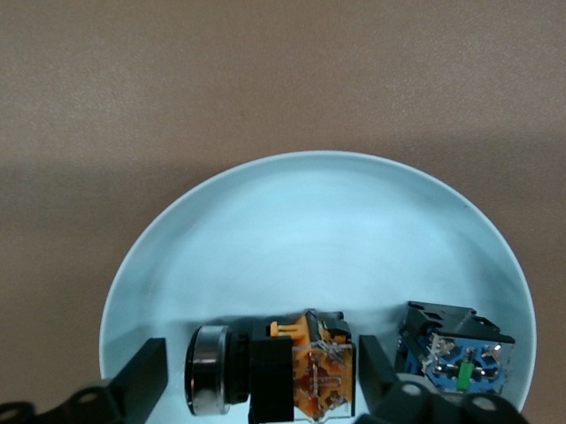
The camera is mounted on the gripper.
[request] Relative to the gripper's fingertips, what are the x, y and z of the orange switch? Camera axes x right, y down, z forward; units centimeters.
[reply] (1.1, -0.2, -3.3)
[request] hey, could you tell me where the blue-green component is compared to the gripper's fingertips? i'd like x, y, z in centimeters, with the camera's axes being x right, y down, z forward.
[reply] (7.9, -0.6, -3.0)
